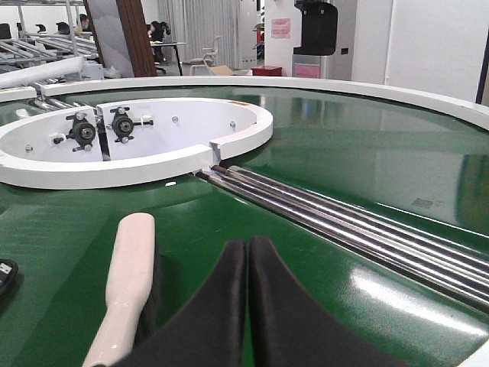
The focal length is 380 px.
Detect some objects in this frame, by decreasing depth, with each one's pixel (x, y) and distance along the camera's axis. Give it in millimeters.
black valve: [122, 125]; 1089 mm
black valve: [82, 131]; 1009 mm
black plastic object: [8, 268]; 388 mm
metal rod: [460, 283]; 384 mm

